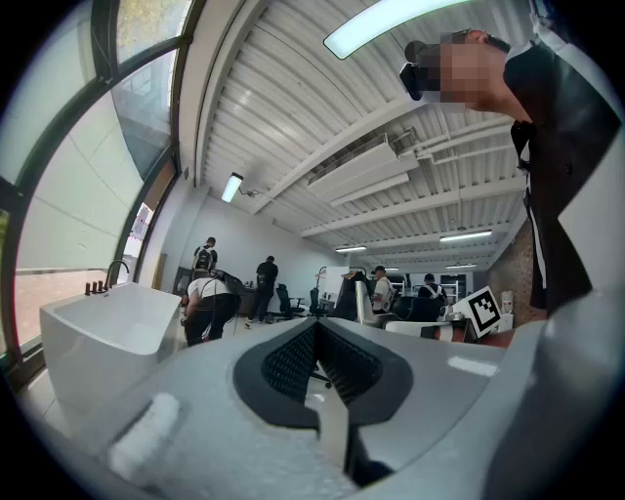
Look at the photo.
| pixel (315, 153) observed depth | 175 cm |
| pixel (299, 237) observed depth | 407 cm |
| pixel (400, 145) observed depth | 150 cm |
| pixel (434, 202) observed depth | 221 cm |
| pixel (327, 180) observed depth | 199 cm |
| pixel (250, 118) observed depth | 139 cm |
